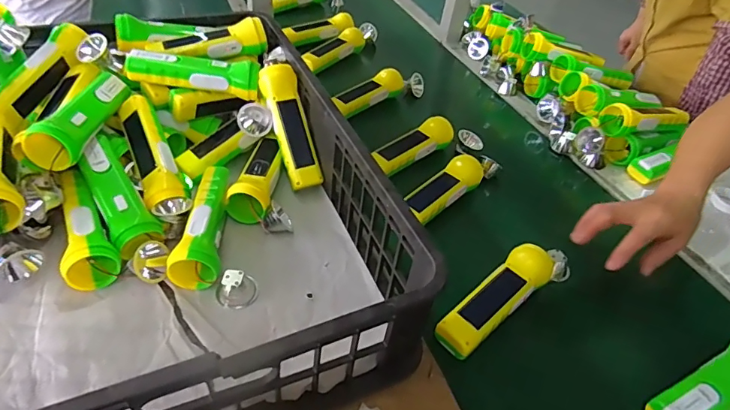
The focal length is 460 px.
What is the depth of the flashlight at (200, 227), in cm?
53.8
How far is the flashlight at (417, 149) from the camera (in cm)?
69.8
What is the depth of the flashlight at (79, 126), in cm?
53.6
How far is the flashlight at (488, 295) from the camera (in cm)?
51.8
